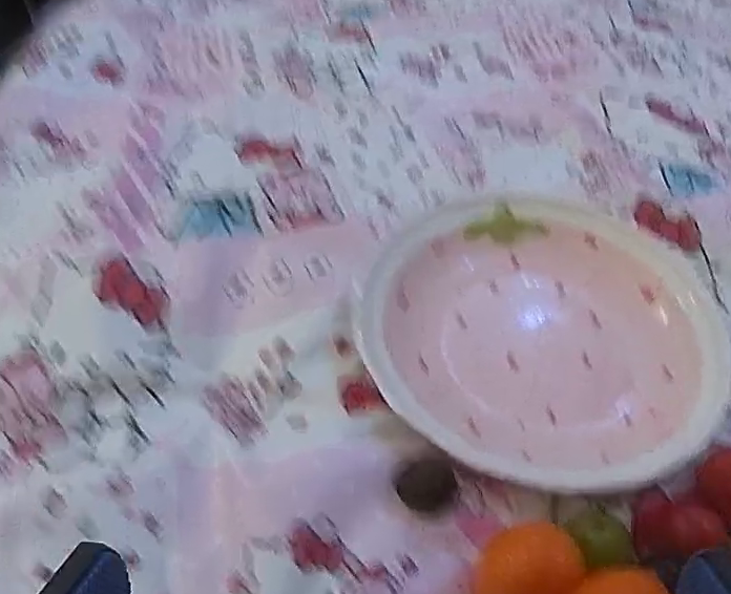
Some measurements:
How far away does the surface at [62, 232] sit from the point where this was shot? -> 34.5 centimeters
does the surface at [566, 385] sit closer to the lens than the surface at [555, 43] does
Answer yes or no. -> Yes
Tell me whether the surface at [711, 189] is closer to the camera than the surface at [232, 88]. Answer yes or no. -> Yes
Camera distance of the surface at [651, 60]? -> 55.7 centimeters
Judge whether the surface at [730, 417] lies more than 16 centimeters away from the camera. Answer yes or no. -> Yes
